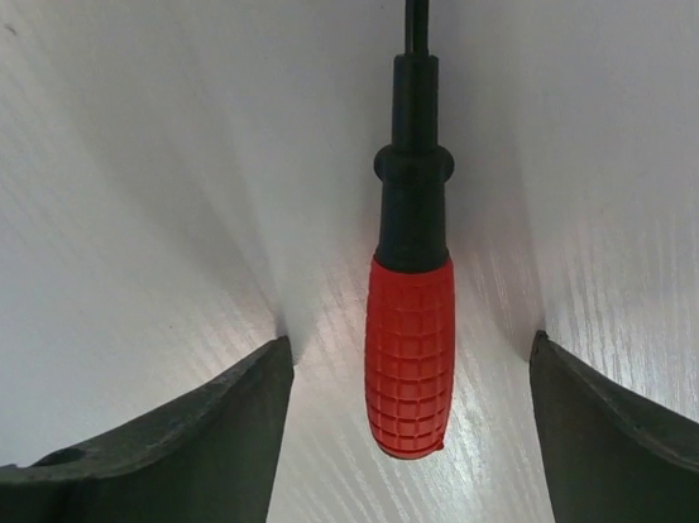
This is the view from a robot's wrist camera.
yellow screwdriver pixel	not in this picture
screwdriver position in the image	(x=410, y=389)
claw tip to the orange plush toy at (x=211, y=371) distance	not in the image
